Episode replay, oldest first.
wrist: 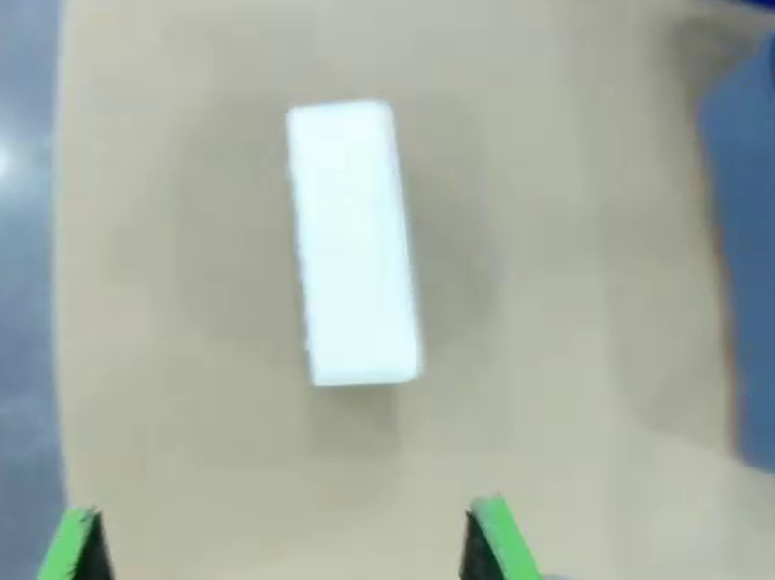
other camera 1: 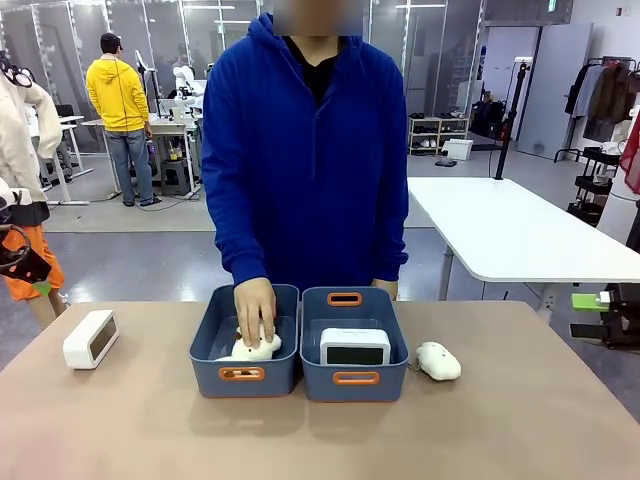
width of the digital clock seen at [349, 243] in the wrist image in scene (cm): 5
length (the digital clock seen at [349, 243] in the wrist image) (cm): 13
